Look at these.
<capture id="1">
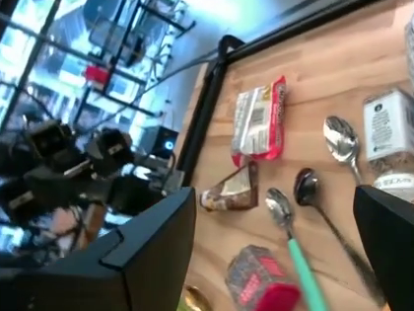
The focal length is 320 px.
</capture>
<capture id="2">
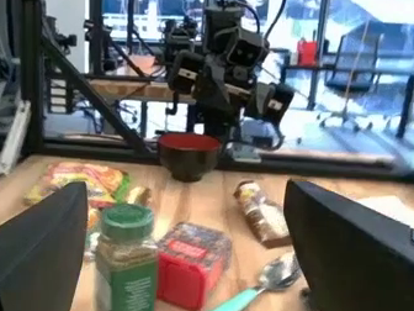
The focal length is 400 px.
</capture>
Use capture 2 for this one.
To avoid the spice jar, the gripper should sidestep right.
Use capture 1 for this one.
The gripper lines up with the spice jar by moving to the right.
